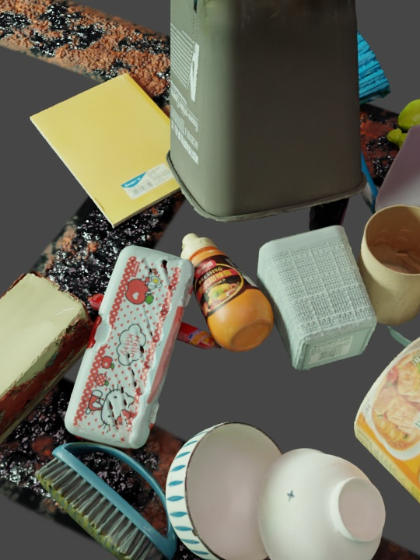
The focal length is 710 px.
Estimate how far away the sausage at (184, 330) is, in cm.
74.2
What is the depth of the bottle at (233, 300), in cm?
74.4
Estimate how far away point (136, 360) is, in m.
0.674
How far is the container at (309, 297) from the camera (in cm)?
71.5
